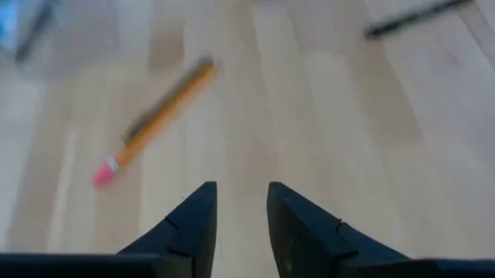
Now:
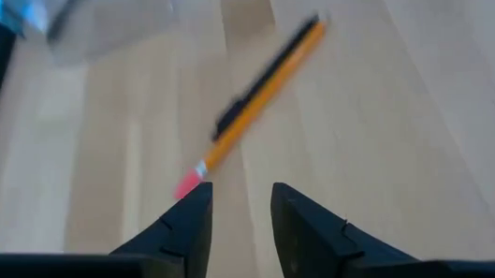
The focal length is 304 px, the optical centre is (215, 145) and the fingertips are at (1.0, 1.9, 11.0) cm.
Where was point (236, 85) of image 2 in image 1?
[148, 104]
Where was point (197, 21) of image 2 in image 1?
[130, 55]
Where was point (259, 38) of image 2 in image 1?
[171, 69]
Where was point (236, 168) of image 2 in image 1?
[138, 166]
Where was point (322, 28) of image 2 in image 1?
[214, 71]
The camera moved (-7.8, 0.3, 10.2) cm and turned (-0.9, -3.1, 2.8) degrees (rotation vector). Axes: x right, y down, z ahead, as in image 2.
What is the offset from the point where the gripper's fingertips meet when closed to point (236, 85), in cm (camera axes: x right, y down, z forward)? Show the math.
In image 1: (148, 104)
Lens distortion: small
With the camera's turn undone = (148, 104) rotated by (0.9, 3.1, -2.8) degrees = (163, 102)
Parallax in x = 163 − 236 = -73 px
Pixels from centre = 163 − 215 = -52 px
Depth = (focal length × move right − pixels from centre × move ahead) / parallax = (304 × (-7.8) − (-52) × 10.2) / (-73) = (-2371.2 − (-530.4)) / (-73) = -1840.8 / (-73) = 25.2 cm
Right of the camera = (x − centre x) × depth / focal length = (236 − 215) × 25.2 / 304 = 1.7 cm
Down from the camera = (y − centre y) × depth / focal length = (85 − 145) × 25.2 / 304 = -5.0 cm
From the fingertips = (right, down, depth) − fingertips = (1.7, -5.0, 25.2) − (1.0, 1.9, 11.0) = (0.7, -6.9, 14.2) cm
Between the fingers? no
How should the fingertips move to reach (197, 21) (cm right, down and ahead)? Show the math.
In image 1: (130, 55)
Lens distortion: small
With the camera's turn undone = (130, 55) rotated by (0.9, 3.1, -2.8) degrees = (143, 55)
Parallax in x = 143 − 197 = -54 px
Pixels from centre = 143 − 215 = -72 px
Depth = (focal length × move right − pixels from centre × move ahead) / parallax = (304 × (-7.8) − (-72) × 10.2) / (-54) = (-2371.2 − (-734.4)) / (-54) = -1636.8 / (-54) = 30.3 cm
Right of the camera = (x − centre x) × depth / focal length = (197 − 215) × 30.3 / 304 = -1.8 cm
Down from the camera = (y − centre y) × depth / focal length = (21 − 145) × 30.3 / 304 = -12.4 cm
From the fingertips = (right, down, depth) − fingertips = (-1.8, -12.4, 30.3) − (1.0, 1.9, 11.0) = (-2.8, -14.3, 19.3) cm
Between the fingers? no
